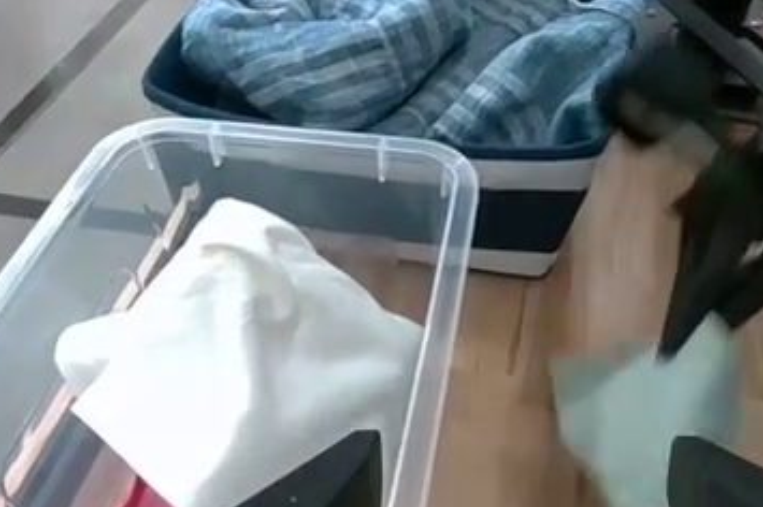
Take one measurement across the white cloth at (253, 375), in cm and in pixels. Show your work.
Actual size ≈ 11.3 cm
Opposite edges: (149, 485), (347, 278)
Size in pixels = sqrt((347 - 149)^2 + (485 - 278)^2) = 286 px
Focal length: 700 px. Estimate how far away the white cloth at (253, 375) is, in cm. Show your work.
Distance = focal length * actual size / size in pixels = 700 * 11.3 / 286 = 27.7 cm
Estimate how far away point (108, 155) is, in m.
0.344
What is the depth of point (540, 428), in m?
0.422
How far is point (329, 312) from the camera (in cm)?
28.8
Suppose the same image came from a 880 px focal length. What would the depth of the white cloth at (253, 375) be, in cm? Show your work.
Distance = focal length * actual size / size in pixels = 880 * 11.3 / 286 = 34.8 cm
